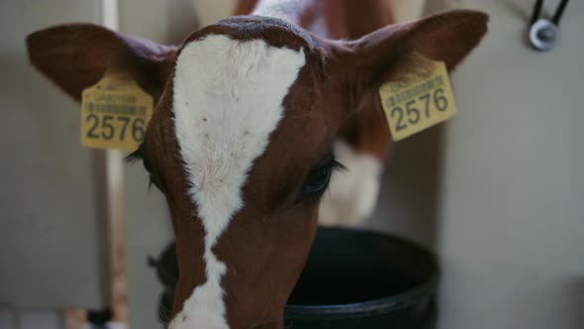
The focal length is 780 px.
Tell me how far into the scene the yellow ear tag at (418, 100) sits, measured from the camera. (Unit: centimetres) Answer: 60.2
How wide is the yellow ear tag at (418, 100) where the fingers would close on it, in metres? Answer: 0.058
